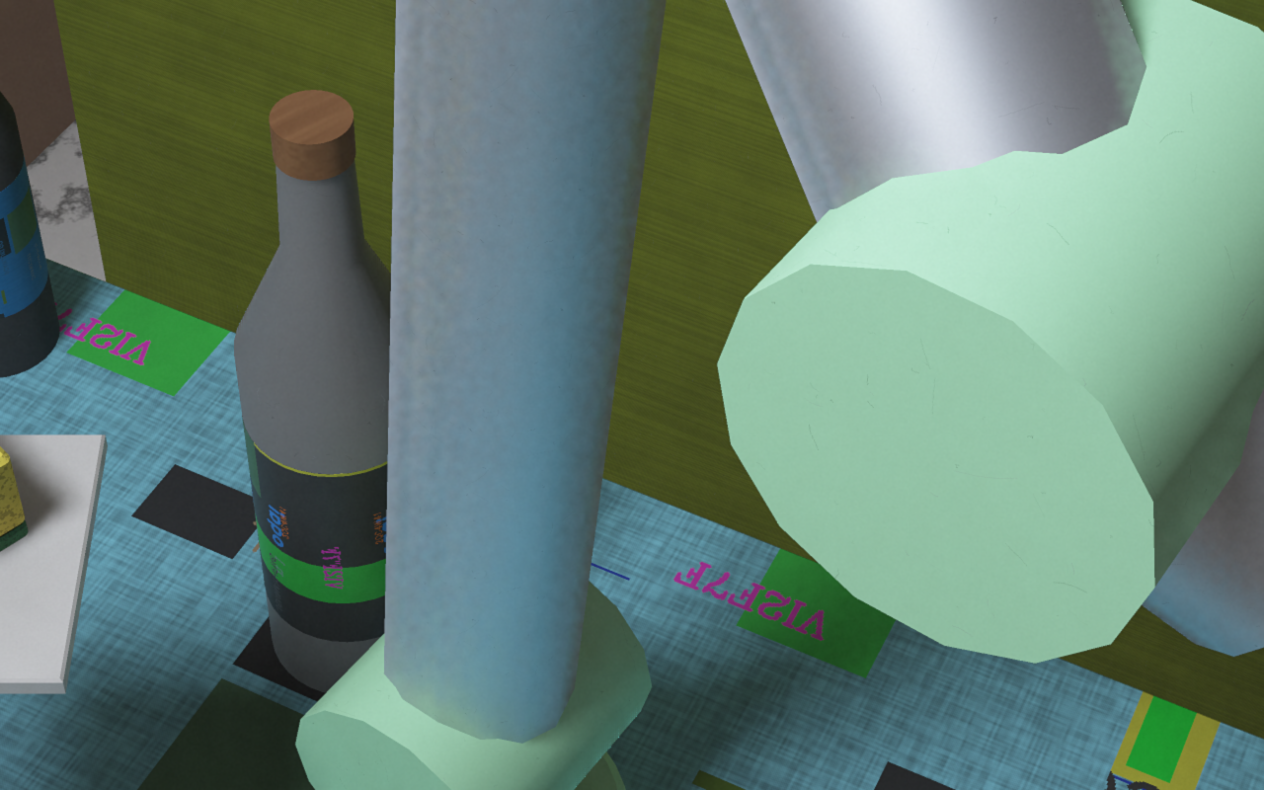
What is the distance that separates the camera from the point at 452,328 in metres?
0.662

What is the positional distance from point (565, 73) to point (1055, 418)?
0.224 meters

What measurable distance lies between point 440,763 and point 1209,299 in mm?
460

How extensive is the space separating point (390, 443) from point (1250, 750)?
0.464 meters

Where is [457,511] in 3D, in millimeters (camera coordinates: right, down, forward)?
(-56, 37, 726)

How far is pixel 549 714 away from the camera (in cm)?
83.4

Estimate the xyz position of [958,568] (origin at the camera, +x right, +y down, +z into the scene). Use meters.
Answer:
(0.063, 0.034, 0.442)

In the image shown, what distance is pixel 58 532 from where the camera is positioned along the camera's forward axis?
0.762 metres

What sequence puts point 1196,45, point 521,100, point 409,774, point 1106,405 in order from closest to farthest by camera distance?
point 1106,405 → point 1196,45 → point 521,100 → point 409,774

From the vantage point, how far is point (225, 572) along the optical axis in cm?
105.2

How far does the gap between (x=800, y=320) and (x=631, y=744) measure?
0.596m

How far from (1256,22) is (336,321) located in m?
0.497

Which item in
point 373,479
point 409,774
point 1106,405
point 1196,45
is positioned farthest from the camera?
point 373,479

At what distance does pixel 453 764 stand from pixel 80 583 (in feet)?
0.500

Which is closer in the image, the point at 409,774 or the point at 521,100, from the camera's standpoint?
the point at 521,100

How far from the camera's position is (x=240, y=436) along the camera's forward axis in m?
1.109

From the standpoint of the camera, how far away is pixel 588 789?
0.938m

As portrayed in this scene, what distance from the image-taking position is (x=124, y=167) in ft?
5.155

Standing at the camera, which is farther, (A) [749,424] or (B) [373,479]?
(B) [373,479]

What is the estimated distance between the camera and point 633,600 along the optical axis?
1.049 meters

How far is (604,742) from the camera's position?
2.863 ft

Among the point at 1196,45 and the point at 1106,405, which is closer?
the point at 1106,405

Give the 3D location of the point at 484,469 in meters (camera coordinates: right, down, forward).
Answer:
(-0.046, 0.023, 0.707)
